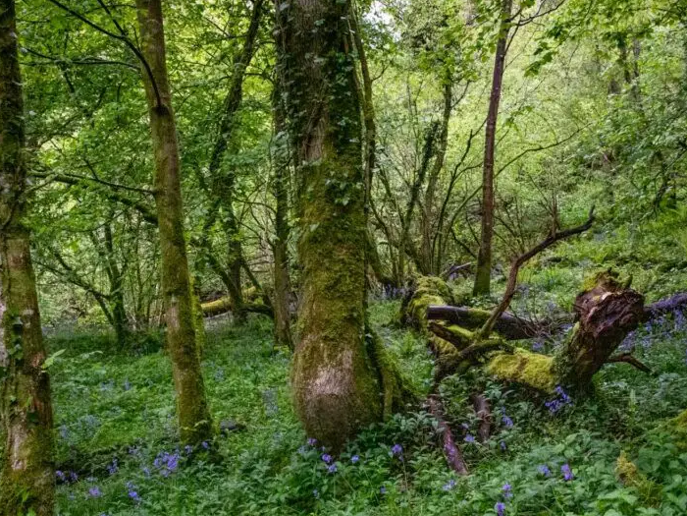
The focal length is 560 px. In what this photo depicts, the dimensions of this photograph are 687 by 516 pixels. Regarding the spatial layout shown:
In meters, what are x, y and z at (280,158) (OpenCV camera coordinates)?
(-0.70, -1.09, 6.24)

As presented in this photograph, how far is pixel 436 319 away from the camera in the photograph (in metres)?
9.35

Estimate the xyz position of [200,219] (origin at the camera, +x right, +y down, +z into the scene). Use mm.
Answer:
(-2474, -652, 9682)

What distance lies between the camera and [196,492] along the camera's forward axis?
5050 mm

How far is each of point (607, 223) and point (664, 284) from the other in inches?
94.1

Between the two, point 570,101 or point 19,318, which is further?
point 570,101

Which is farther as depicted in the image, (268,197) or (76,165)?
(268,197)

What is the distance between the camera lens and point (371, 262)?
14773 millimetres

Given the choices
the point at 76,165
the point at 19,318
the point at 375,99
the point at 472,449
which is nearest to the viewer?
the point at 19,318

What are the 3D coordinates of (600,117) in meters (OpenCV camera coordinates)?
(6.68, -3.64, 15.11)

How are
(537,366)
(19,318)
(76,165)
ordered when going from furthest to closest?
(76,165) > (537,366) > (19,318)

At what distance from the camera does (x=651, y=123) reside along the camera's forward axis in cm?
675

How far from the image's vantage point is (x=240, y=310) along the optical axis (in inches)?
628

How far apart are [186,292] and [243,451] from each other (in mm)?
1789

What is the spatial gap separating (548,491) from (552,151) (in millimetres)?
14901

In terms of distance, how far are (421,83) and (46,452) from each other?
12431mm

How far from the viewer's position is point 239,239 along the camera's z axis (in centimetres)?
1129

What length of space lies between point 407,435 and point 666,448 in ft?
7.21

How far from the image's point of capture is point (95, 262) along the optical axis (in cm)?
1401

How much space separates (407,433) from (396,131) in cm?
1159

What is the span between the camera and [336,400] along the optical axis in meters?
5.25

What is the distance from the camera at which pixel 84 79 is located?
9.80 meters

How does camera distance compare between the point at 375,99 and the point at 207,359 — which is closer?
the point at 207,359
